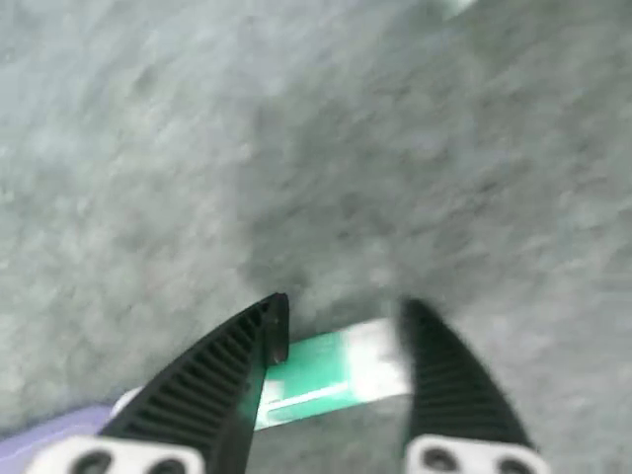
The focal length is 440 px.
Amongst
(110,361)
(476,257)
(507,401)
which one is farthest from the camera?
(110,361)

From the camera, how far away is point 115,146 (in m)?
0.12

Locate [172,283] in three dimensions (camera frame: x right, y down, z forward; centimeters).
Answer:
(-4.3, 1.3, 12.4)

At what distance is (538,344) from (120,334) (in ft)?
0.38

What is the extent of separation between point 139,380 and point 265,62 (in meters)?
0.10

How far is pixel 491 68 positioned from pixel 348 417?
10.0cm

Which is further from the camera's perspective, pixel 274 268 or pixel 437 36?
pixel 274 268

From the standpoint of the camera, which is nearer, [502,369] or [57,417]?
[502,369]

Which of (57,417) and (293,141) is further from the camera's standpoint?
(57,417)

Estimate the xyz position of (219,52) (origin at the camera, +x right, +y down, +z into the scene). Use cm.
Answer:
(-2.5, -4.3, 10.5)

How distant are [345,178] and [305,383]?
54 millimetres

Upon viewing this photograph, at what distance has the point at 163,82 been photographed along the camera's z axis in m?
0.11

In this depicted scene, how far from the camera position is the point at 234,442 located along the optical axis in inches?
3.36

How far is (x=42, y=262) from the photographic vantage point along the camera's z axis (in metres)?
0.13

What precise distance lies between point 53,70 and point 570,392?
0.16m

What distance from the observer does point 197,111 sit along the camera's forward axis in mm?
109

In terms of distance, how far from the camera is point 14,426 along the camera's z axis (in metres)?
0.15

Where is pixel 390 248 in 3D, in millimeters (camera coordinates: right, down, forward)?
(17, 3, 114)

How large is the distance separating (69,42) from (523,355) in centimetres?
13.9

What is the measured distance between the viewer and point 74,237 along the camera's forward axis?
12.4 cm

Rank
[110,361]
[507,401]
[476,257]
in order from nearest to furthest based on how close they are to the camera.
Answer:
[507,401] < [476,257] < [110,361]

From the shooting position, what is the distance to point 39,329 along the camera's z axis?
0.13 metres

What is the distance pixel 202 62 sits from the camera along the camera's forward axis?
10.6cm
